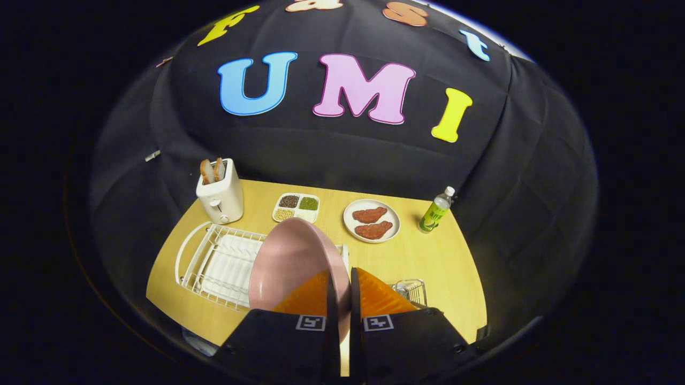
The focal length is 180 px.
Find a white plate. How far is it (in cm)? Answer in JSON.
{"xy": [365, 203], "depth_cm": 64.4}
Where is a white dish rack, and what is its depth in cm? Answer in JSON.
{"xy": [215, 278], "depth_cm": 31.7}
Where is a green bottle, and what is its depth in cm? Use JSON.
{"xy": [441, 203], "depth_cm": 50.2}
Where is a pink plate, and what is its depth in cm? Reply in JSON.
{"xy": [298, 252], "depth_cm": 20.7}
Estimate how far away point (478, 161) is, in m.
0.78
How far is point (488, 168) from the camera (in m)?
0.73
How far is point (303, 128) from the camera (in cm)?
60.5
